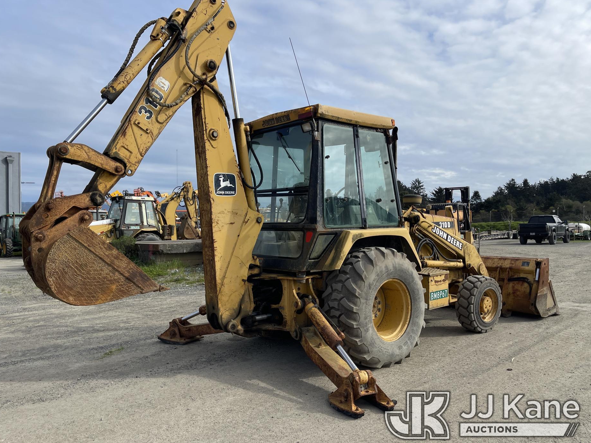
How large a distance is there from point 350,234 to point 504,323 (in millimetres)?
3566

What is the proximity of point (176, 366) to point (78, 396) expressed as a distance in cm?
102

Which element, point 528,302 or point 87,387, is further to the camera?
point 528,302

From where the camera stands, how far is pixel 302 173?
183 inches

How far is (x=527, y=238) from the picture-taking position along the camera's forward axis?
2442 cm

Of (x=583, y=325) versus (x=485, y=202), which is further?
(x=485, y=202)

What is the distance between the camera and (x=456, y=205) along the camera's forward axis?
26.1 ft

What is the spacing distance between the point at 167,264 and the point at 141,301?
3429 mm

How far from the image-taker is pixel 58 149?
3.39 metres

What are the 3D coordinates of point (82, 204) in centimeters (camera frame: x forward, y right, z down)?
(354, -168, -13)

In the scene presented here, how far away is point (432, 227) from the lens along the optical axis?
602 cm

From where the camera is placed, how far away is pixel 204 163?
424 centimetres

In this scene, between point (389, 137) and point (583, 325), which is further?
point (583, 325)

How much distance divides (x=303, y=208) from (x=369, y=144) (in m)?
1.16

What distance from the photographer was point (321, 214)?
4.44 m

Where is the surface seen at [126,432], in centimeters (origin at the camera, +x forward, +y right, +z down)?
(327, -122, 153)

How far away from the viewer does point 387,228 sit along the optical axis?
511 centimetres

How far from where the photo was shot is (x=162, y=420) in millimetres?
3451

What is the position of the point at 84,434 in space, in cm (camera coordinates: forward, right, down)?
(324, -152, 154)

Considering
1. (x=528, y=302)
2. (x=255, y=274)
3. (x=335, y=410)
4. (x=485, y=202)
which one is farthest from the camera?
(x=485, y=202)

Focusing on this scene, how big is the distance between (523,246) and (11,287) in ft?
72.4

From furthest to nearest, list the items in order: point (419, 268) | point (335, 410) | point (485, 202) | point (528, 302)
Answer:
1. point (485, 202)
2. point (528, 302)
3. point (419, 268)
4. point (335, 410)

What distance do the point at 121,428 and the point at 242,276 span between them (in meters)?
1.66
